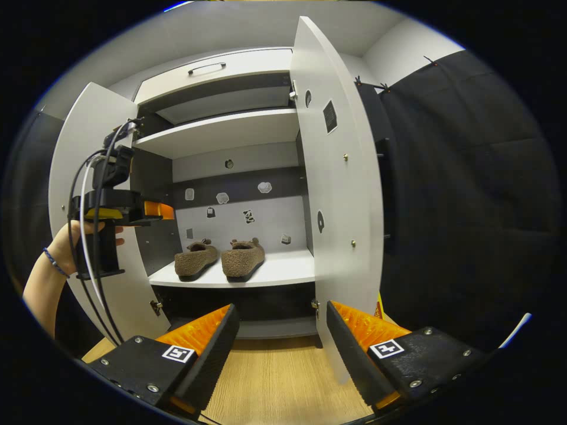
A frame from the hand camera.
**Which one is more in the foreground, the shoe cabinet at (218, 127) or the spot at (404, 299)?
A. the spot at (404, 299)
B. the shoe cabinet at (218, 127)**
B. the shoe cabinet at (218, 127)

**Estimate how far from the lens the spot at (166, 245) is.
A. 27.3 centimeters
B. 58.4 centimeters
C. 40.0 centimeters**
B. 58.4 centimeters

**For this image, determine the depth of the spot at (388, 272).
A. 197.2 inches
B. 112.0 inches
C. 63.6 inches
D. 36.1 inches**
D. 36.1 inches

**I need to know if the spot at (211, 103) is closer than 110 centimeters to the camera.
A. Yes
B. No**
A. Yes

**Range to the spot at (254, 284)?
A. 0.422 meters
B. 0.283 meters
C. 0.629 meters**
A. 0.422 meters

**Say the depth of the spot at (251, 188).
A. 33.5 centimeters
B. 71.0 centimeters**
B. 71.0 centimeters

